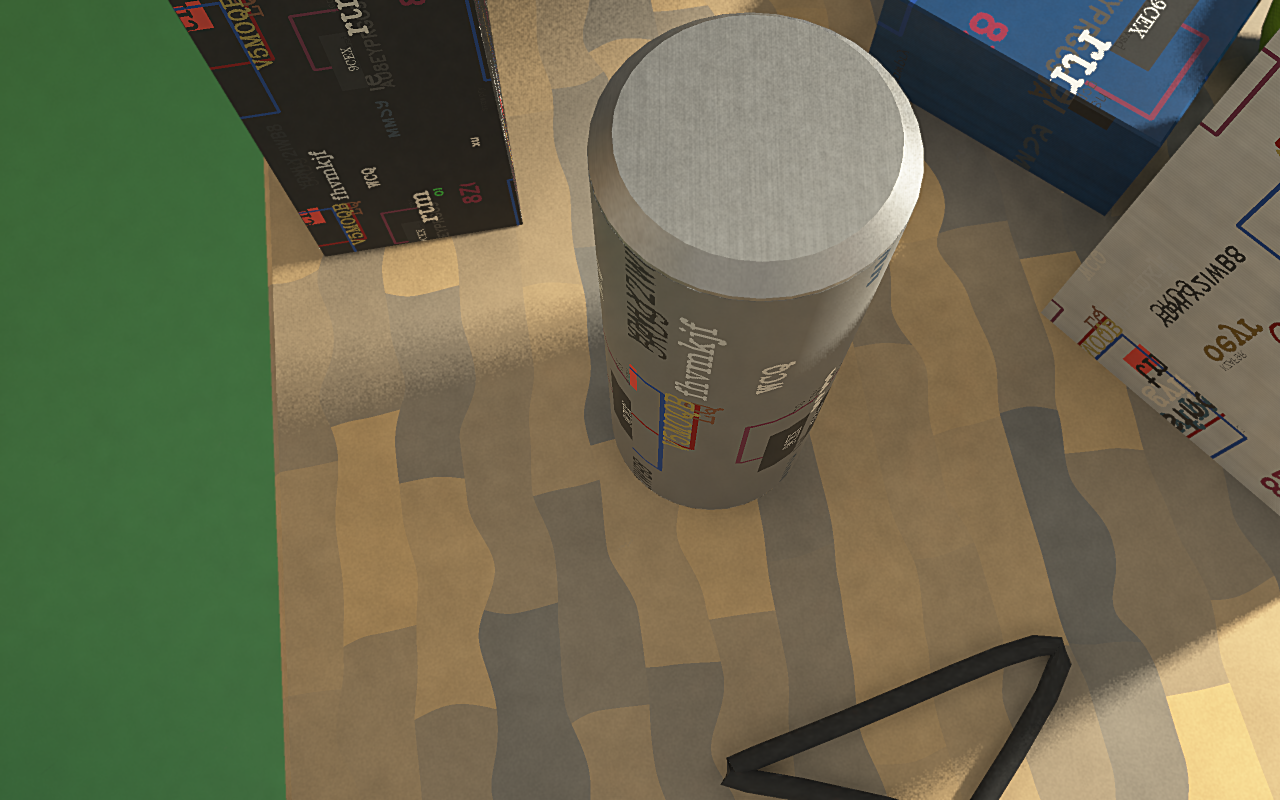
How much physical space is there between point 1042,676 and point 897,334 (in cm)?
9.9

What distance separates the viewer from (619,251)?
160 mm

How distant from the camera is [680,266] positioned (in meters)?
0.152

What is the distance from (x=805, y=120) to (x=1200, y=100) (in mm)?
226

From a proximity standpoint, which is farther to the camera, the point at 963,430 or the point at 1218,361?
the point at 963,430

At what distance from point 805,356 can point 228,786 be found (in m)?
1.140

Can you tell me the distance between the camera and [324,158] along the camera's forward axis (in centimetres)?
25.7

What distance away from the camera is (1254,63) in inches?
7.49

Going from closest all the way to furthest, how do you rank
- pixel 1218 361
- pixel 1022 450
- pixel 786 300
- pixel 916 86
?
pixel 786 300
pixel 1218 361
pixel 1022 450
pixel 916 86

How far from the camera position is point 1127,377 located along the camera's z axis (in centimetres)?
28.2

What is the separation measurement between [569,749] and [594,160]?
156 mm

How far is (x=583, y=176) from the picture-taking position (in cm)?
31.0

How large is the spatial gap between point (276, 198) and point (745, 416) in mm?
181

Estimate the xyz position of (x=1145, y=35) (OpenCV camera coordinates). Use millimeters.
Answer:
(140, -101, 282)

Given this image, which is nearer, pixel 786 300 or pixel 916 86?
pixel 786 300

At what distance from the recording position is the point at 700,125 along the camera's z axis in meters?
0.157

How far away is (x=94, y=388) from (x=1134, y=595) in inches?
51.44

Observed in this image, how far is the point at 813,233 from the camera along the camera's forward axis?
151 millimetres

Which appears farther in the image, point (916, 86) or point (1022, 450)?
point (916, 86)

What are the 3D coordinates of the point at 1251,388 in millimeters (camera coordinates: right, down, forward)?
(149, -3, 248)

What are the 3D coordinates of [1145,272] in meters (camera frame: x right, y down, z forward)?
(0.124, -0.031, 0.249)

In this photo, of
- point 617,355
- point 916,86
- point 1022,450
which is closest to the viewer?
point 617,355

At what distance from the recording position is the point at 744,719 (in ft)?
0.835
